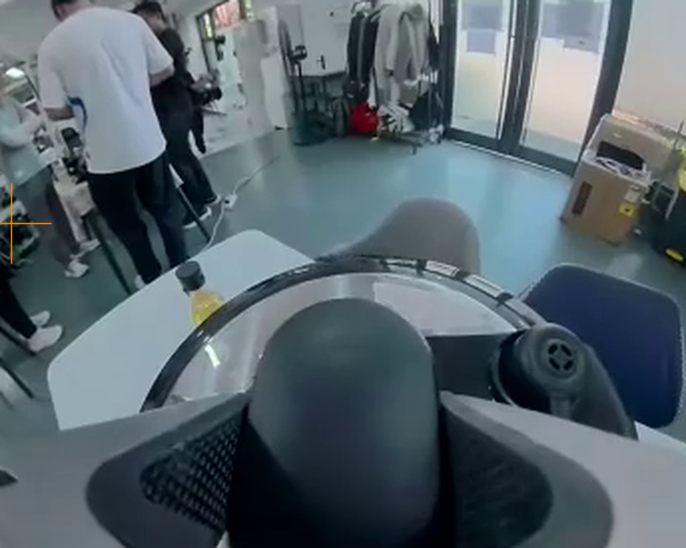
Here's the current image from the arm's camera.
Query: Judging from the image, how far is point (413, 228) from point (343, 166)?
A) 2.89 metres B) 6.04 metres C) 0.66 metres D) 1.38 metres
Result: A
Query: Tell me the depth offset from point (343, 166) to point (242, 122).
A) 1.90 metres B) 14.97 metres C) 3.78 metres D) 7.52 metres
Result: A
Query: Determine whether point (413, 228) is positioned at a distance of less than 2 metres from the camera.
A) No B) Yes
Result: B
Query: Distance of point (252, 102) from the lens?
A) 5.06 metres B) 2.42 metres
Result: A
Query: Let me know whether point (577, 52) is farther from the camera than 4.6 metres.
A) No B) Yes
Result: A
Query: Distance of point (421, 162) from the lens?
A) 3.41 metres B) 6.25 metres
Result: A
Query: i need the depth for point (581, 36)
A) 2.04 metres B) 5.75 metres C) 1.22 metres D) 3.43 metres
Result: A
